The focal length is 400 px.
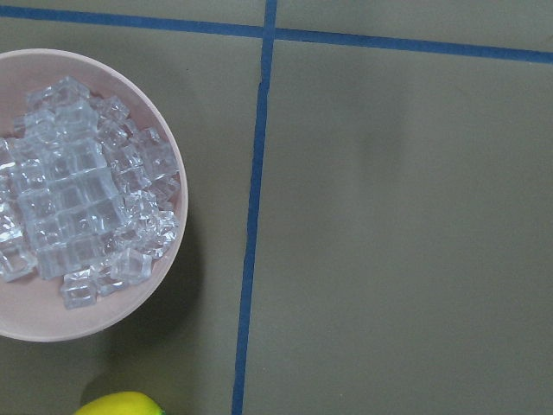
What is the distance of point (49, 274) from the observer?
31.7 centimetres

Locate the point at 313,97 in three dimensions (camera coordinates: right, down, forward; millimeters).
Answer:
(33, -100, 367)

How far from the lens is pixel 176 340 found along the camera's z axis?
1.241 ft

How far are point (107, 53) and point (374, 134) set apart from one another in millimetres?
256

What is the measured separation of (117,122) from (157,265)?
118 millimetres

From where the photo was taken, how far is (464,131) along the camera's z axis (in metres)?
0.369

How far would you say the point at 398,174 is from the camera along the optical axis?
0.371 metres

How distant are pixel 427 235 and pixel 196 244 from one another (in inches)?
8.50

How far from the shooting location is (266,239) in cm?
37.4

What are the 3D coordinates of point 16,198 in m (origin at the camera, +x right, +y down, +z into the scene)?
(-0.207, -0.006, 0.316)

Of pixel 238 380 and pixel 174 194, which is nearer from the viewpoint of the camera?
pixel 174 194

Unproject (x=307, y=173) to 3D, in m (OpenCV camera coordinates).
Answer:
(0.027, -0.030, 0.371)

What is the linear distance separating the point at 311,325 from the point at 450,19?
1.018ft

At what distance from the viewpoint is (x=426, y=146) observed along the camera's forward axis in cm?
36.9

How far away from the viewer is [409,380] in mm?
381

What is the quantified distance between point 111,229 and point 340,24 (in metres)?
0.267

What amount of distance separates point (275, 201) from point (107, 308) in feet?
0.544

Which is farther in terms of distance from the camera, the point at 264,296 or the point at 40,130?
the point at 264,296

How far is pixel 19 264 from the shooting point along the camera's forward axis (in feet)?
1.072

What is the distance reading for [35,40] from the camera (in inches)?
14.30
